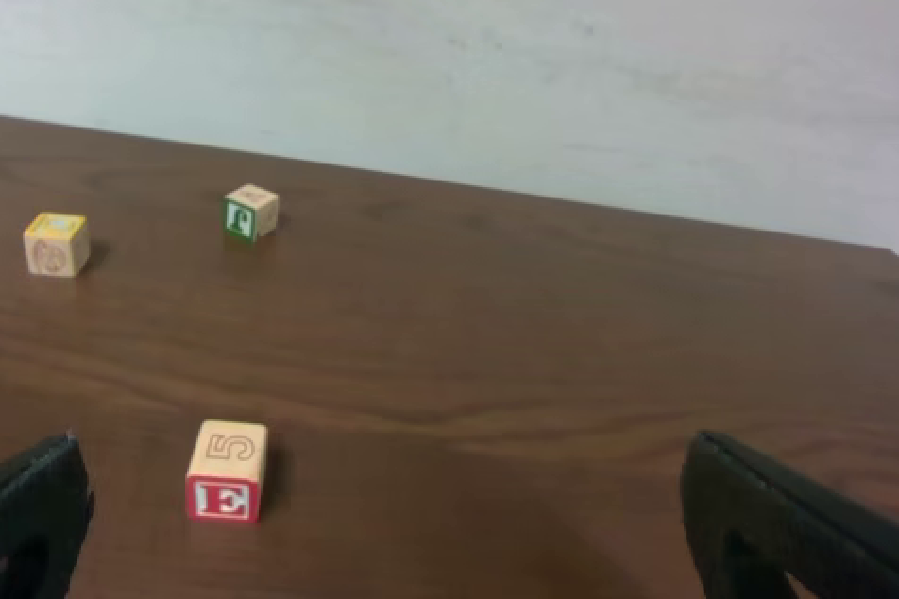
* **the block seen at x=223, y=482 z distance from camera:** 254 mm
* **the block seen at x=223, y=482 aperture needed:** 30 mm
